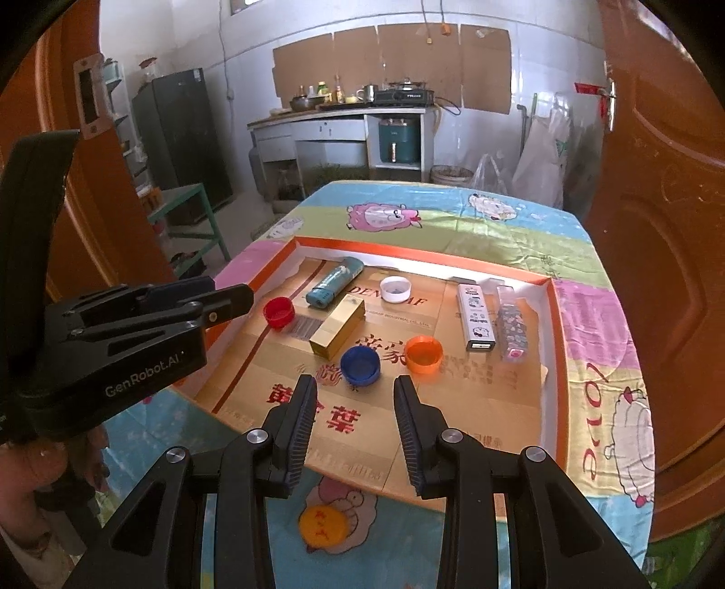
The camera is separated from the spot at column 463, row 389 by 19.8 cm.
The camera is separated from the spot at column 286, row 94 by 173.2 cm.
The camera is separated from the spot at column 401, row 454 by 17.2 cm.
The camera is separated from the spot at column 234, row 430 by 18.9 cm.
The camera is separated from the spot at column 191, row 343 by 9.3 cm.
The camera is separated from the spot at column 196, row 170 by 199.7 cm.
